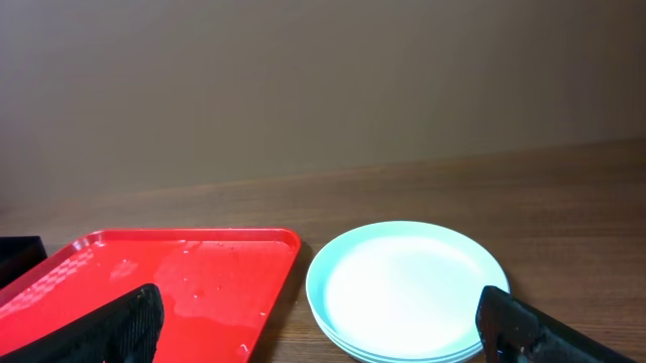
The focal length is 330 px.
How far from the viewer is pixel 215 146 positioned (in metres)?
0.662

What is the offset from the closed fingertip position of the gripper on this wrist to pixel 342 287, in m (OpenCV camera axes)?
(0.024, 0.078, 0.247)

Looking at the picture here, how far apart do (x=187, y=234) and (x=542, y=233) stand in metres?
0.475

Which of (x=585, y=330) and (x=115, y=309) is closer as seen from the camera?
(x=115, y=309)

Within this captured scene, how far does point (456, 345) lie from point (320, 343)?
116 millimetres

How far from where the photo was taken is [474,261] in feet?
1.093

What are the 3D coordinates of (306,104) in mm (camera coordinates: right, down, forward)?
(-25, -138, 596)

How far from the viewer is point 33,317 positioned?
399mm

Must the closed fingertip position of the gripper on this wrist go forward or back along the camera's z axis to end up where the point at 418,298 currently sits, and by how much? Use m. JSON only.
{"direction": "forward", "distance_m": 0.222}

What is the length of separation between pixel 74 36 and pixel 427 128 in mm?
672

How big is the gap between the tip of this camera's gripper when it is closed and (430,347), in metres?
0.224

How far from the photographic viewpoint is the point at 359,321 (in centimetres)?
30.5

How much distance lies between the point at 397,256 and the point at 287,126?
1.137 ft

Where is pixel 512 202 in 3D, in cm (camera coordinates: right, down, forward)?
(26.0, 3.0, 44.0)

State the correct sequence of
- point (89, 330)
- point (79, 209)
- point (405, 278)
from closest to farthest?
point (89, 330)
point (405, 278)
point (79, 209)

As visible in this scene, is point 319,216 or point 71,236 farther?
point 71,236

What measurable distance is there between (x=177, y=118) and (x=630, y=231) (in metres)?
0.708

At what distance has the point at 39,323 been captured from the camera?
38.7 cm

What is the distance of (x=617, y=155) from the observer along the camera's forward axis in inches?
19.64

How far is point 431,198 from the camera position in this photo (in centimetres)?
48.5

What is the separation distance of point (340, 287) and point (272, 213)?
0.727ft

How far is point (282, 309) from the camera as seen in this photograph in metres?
0.342

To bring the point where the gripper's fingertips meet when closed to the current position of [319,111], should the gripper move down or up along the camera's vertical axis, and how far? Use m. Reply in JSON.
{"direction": "up", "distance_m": 0.160}

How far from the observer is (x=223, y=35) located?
0.563 metres

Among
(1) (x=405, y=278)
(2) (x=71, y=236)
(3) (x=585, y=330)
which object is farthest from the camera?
(2) (x=71, y=236)

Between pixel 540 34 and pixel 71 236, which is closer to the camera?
pixel 540 34

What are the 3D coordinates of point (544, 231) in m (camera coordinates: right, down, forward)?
(0.260, 0.059, 0.375)
